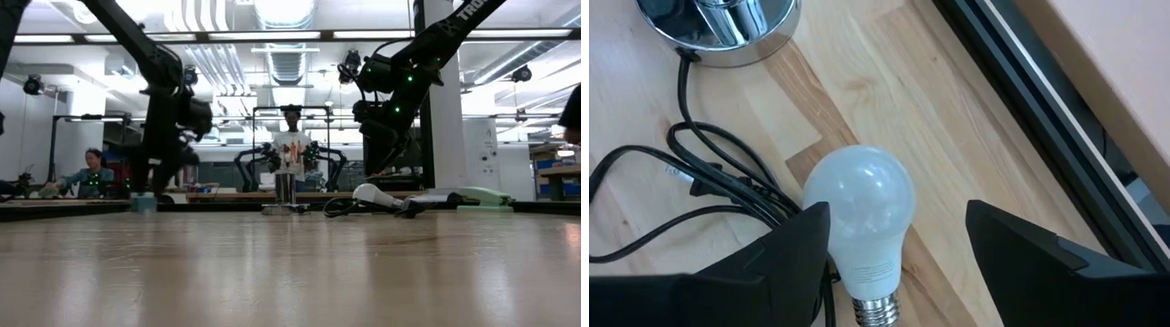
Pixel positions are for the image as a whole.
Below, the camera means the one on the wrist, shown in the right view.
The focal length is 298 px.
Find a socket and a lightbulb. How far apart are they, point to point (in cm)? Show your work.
Socket: pixel (724, 26), depth: about 17.5 cm
Lightbulb: pixel (861, 208), depth: about 13.4 cm
Gap in the image plane: about 13.2 cm
Depth gap = 17.5 - 13.4 = 4.1 cm
Distance = sqrt(gap in the image plane^2 + depth gap^2) = sqrt(13.2^2 + 4.1^2) = 13.8 cm
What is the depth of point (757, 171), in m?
0.18
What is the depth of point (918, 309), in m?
0.18
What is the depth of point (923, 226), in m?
0.18
